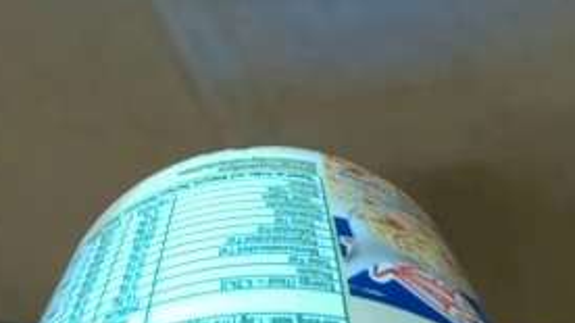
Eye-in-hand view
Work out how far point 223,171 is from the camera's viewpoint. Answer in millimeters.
95 millimeters
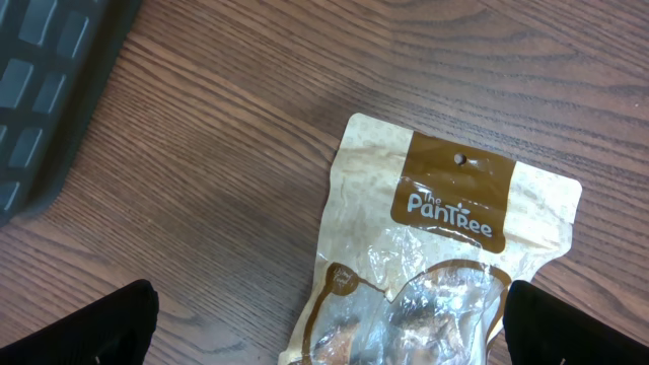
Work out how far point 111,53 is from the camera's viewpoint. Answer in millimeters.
231 millimeters
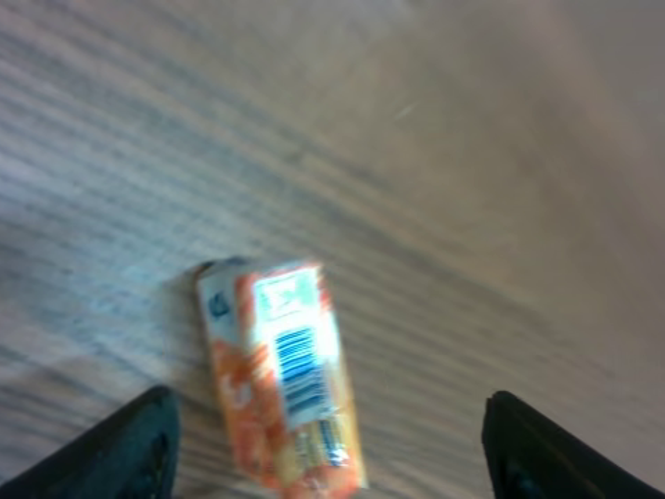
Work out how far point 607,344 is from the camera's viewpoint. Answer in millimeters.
360 millimeters
